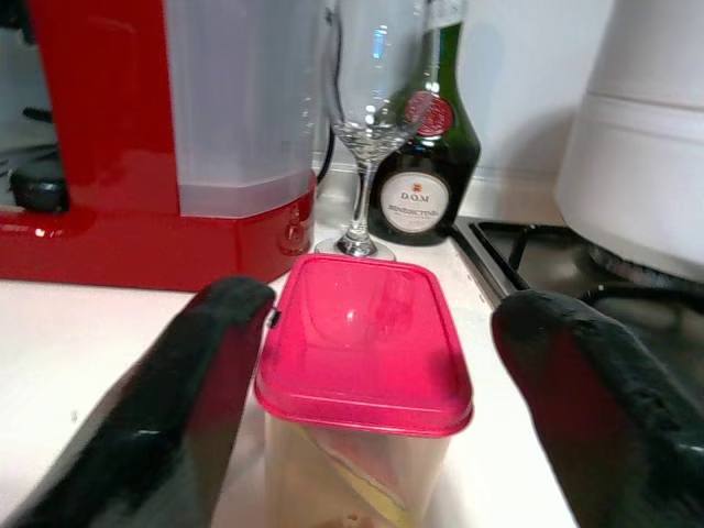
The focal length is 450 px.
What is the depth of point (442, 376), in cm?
12.0
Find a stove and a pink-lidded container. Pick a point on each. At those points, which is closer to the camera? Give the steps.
Stove: pixel (600, 332), depth ≈ 7.3 cm
Pink-lidded container: pixel (363, 387), depth ≈ 11.4 cm
Depths: 7.3 < 11.4
Closer to the camera: stove
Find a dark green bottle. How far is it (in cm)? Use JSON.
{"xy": [421, 182], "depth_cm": 35.2}
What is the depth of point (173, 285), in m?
0.27
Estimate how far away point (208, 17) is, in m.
0.21
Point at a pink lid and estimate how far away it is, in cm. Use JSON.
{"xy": [363, 352], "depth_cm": 12.7}
